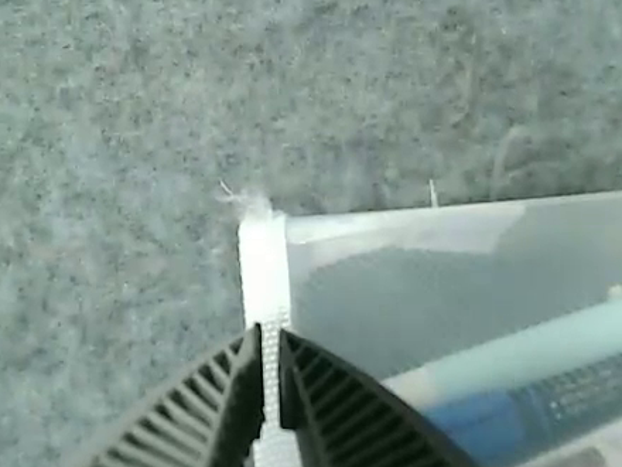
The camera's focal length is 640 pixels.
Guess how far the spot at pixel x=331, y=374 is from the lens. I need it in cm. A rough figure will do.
About 12 centimeters.
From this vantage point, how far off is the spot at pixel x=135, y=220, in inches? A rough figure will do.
The depth is 6 inches.
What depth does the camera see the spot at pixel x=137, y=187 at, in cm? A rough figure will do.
The depth is 16 centimeters.
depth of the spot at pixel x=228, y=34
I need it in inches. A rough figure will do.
The depth is 7 inches.
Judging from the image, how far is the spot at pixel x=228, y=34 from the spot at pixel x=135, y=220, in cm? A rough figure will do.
I get 6 centimeters.
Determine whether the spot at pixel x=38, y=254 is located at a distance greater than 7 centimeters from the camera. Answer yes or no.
Yes.
